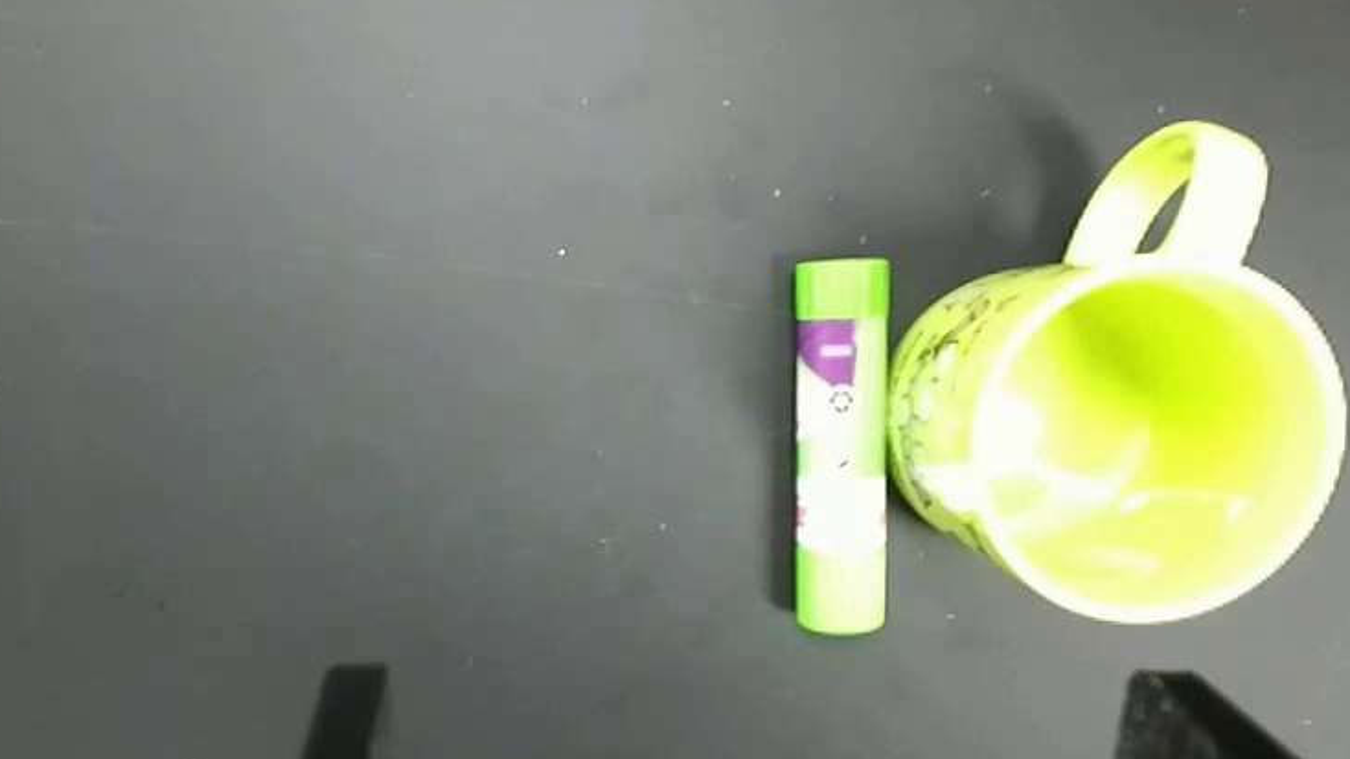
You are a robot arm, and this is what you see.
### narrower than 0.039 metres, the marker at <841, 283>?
yes

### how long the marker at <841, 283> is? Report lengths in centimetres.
I'd say 10.9 centimetres.

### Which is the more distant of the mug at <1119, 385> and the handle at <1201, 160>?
The mug is more distant.

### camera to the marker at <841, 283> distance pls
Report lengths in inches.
Looks like 15.0 inches.

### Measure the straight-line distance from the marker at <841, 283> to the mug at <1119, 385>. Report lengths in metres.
Approximately 0.090 metres.

